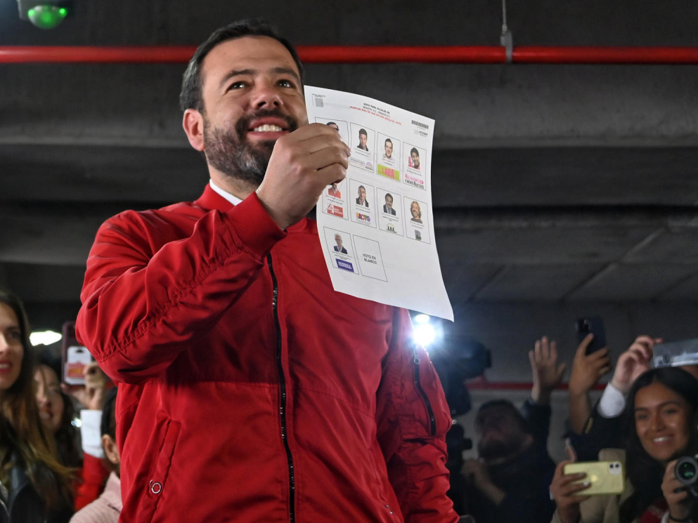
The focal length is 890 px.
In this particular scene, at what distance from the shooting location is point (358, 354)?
115cm

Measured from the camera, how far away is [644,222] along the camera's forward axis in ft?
14.9

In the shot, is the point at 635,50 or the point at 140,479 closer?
the point at 140,479

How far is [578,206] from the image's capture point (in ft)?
14.8

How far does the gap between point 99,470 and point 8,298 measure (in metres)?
0.90

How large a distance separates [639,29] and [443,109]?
2.85 feet

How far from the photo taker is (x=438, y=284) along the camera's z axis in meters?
1.11

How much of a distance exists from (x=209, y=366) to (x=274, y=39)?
572mm

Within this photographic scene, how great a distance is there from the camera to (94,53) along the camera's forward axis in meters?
3.01

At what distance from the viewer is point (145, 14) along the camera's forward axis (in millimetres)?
3525

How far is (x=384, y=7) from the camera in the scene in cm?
358

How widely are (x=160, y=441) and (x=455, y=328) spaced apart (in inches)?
231

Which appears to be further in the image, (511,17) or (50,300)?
(50,300)

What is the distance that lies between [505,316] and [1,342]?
5.09 metres

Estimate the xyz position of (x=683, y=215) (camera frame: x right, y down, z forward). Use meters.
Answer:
(1.71, -0.23, 4.58)

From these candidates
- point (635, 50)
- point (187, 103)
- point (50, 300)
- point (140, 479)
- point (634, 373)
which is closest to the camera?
point (140, 479)

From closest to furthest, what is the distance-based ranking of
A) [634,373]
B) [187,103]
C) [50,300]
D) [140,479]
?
[140,479], [187,103], [634,373], [50,300]

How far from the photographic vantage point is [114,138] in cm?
348

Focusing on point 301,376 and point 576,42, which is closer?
point 301,376

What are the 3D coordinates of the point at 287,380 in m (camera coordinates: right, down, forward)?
(-0.07, 0.14, 1.04)

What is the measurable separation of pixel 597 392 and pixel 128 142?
14.8 feet

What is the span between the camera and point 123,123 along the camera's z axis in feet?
11.5

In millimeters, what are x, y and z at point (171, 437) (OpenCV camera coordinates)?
(-198, 196, 991)
